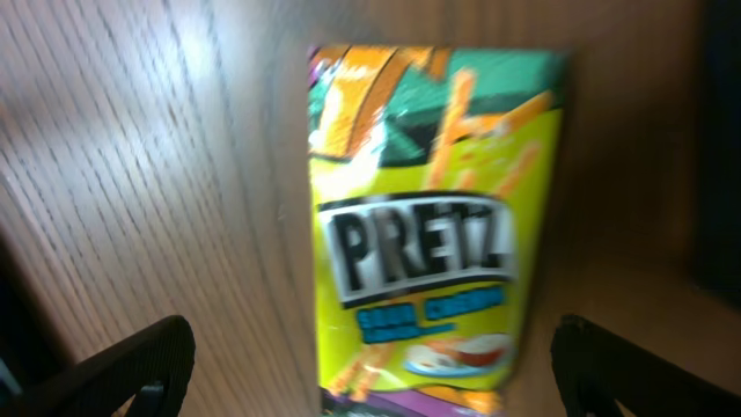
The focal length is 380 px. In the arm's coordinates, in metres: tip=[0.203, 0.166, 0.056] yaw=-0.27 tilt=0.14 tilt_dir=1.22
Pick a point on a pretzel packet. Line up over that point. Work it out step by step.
Pretzel packet: pixel (435, 117)
Going straight down, the gripper lands at: (366, 286)
Error right in the picture: about 0.019 m
Error up in the picture: about 0.055 m
Picture right, in the arm's axes = (cos(yaw), sin(yaw)) = (cos(-0.27), sin(-0.27)) = (0.964, -0.267)
Picture up, in the arm's axes = (-sin(yaw), cos(yaw)) = (0.267, 0.964)
Move = error right * picture right + error up * picture up = 0.019 * (0.964, -0.267) + 0.055 * (0.267, 0.964) = (0.033, 0.048) m
Target = tip + move = (0.203, 0.166) + (0.033, 0.048) = (0.236, 0.214) m
Distance to move = sqrt(0.033^2 + 0.048^2) = 0.058 m
Lined up before moving (within 0.02 m)? 0.058 >= 0.02, so no
